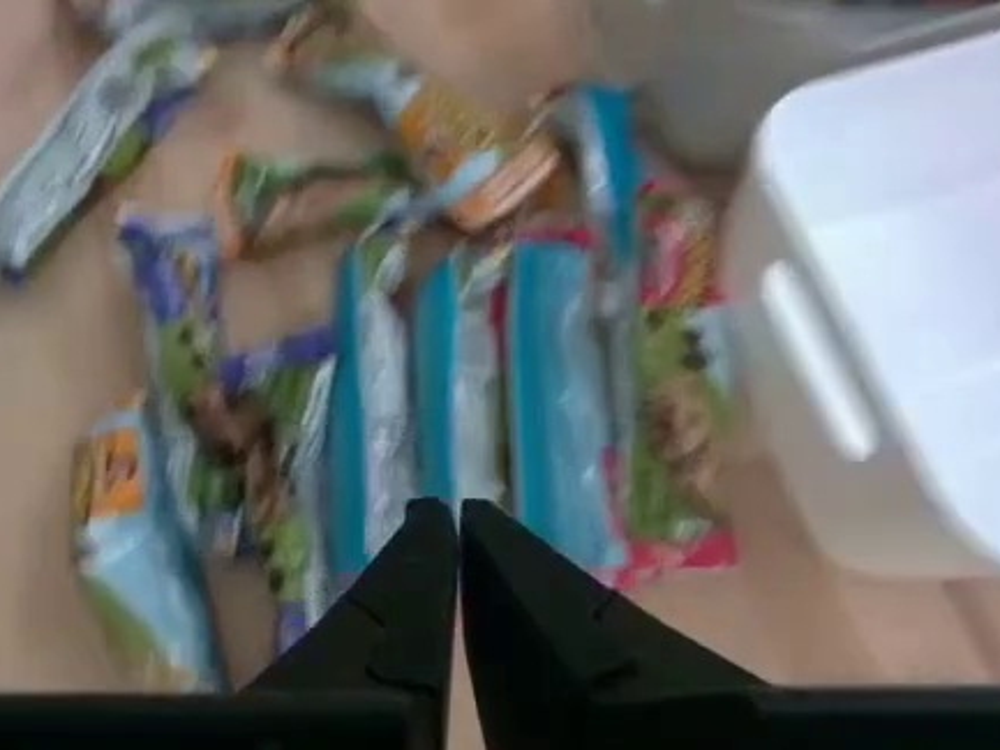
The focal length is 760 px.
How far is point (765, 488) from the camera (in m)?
0.247
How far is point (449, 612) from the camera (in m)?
0.072
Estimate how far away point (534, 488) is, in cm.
23.6
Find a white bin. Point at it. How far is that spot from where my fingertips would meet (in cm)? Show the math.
Where the fingertips would meet: at (472, 538), depth ≈ 10.9 cm
White bin: at (934, 264), depth ≈ 26.2 cm
Forward = object depth − fingertip depth = 26.2 − 10.9 = 15.3 cm
Right of the fingertips ≈ 17.7 cm
Down from the fingertips ≈ -7.0 cm
Straight-line distance = √(forward² + right² + down²) = √(15.3² + 17.7² + (-7.0)²) = 24.4 cm
